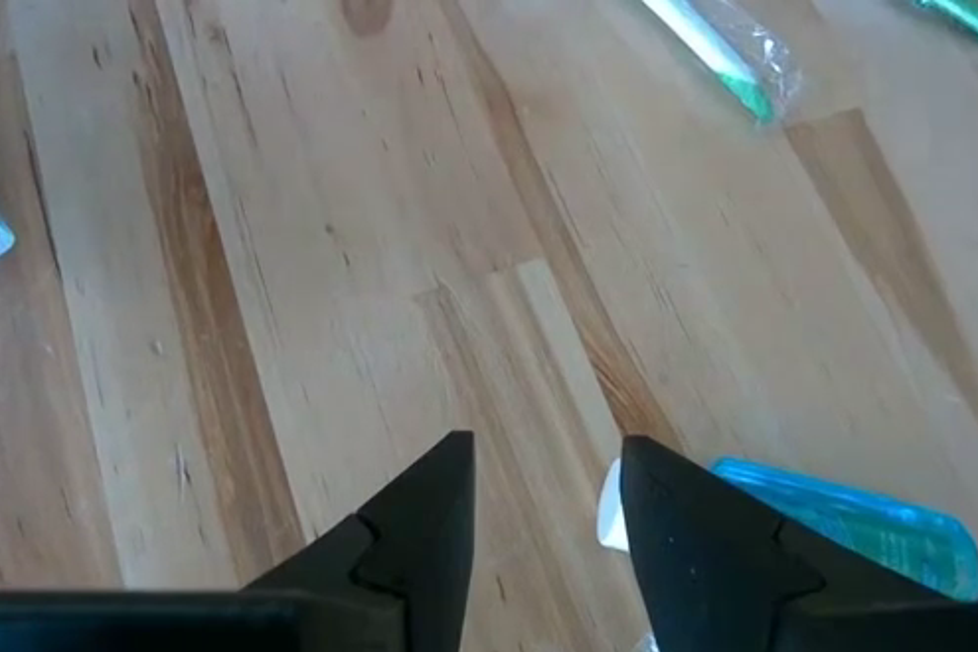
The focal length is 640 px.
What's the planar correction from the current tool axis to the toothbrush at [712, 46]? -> 0.06 m right; 0.08 m up
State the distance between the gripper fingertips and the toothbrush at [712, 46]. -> about 0.17 m
